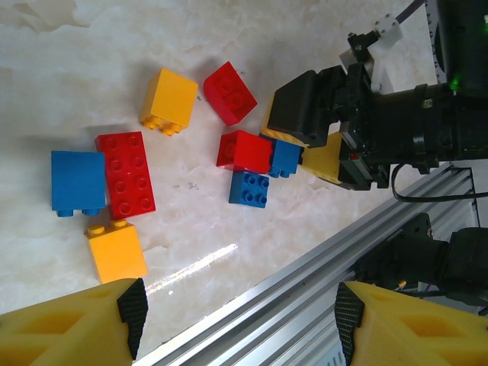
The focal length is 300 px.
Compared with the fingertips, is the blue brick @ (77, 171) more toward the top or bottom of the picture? Top.
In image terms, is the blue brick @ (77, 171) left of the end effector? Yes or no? Yes.
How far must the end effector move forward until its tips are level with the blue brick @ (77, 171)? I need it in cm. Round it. About 11 cm.
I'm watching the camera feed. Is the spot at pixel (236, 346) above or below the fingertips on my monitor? Below.
